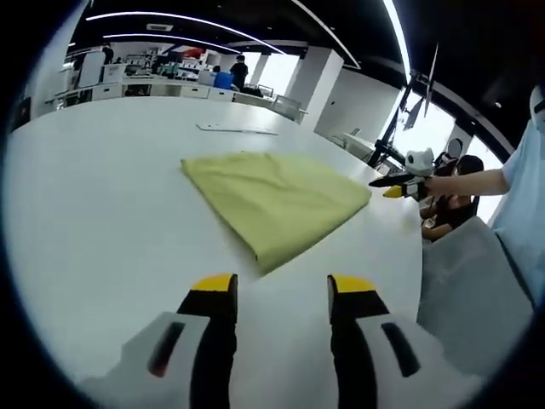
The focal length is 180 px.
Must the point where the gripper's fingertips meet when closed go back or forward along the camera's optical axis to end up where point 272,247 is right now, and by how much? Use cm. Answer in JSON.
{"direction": "forward", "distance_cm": 5.8}

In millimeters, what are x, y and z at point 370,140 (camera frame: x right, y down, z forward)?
(2404, -1616, 4233)

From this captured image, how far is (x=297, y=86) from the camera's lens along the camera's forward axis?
381.7 centimetres

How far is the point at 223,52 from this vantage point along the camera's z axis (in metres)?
5.25

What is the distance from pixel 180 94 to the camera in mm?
1630

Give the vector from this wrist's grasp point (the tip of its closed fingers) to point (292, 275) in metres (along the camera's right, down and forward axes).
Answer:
(0.014, 0.023, 0.039)

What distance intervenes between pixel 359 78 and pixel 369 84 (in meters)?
0.33

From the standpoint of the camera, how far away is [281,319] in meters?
0.12

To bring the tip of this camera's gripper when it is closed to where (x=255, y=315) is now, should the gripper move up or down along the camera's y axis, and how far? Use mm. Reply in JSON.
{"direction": "down", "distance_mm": 40}

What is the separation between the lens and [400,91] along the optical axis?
3.31m

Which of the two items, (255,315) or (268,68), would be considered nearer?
(255,315)

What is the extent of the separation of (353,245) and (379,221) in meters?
0.14

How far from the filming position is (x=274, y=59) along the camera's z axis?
4.80m

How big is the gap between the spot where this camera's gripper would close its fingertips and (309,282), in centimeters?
5.8

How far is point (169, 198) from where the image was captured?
0.18m

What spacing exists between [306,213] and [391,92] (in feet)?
17.18

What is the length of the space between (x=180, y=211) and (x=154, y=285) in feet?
0.30

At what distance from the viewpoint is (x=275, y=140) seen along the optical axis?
53.8 cm

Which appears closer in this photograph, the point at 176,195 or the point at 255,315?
the point at 255,315

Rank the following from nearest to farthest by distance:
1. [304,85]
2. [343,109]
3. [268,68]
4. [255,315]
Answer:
[255,315], [304,85], [343,109], [268,68]

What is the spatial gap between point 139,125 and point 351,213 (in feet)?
1.71

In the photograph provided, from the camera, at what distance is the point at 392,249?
26.8cm

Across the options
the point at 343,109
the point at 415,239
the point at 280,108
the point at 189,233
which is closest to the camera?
the point at 189,233

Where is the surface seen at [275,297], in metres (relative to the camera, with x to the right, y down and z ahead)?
(-0.005, 0.084, 0.138)

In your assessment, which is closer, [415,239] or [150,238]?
[150,238]

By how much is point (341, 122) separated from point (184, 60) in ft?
16.89

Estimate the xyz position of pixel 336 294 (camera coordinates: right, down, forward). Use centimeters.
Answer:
(2.9, 5.0, 8.2)
